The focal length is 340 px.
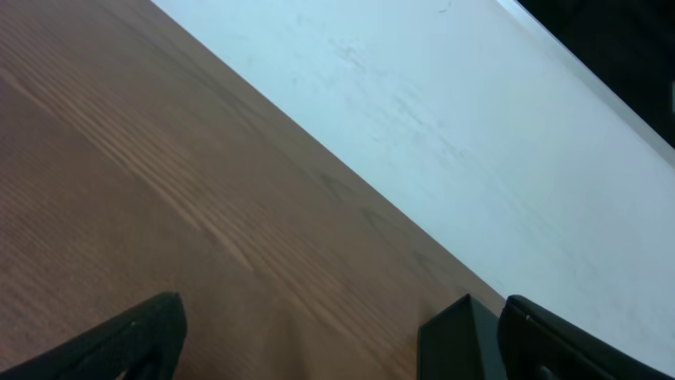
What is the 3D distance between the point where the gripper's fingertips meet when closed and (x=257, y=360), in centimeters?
20.1

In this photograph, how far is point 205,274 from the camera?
284mm

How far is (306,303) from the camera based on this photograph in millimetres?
334

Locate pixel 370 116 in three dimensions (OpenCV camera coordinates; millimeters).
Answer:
(56, -134, 624)

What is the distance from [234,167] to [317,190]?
136mm

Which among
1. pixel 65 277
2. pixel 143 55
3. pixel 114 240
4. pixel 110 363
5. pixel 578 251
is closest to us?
pixel 110 363

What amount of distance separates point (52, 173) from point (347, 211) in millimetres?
350

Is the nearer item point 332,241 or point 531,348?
point 531,348

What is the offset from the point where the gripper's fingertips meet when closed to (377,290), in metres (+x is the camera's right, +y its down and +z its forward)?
(0.047, 0.090, 0.329)

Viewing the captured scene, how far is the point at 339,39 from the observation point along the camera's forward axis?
1.940ft

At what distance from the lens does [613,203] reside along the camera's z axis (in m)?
0.59

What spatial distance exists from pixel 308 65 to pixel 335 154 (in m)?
0.17

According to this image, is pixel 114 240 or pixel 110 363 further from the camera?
pixel 114 240

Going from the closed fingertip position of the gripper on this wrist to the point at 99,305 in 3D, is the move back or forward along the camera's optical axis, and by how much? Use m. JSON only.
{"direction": "forward", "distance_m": 0.122}

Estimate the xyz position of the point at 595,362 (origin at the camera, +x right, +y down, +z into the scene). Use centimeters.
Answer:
(4.6, 3.1, 6.1)

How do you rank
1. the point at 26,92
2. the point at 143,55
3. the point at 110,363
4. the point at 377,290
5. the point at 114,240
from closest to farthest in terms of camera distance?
the point at 110,363 → the point at 114,240 → the point at 26,92 → the point at 377,290 → the point at 143,55

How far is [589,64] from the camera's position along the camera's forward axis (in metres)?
0.55

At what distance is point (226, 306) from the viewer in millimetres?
275

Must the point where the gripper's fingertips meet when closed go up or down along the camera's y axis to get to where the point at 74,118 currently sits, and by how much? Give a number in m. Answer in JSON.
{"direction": "up", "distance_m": 0.099}

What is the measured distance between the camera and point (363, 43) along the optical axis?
585mm

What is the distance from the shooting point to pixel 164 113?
0.40 metres

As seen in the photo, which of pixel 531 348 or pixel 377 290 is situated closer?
pixel 531 348

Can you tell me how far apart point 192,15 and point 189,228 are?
19.72 inches

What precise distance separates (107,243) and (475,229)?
0.59m

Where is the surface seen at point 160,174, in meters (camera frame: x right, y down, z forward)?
(-0.173, -0.015, 0.329)

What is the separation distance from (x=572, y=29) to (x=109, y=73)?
0.67 metres

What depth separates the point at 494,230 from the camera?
0.65 metres
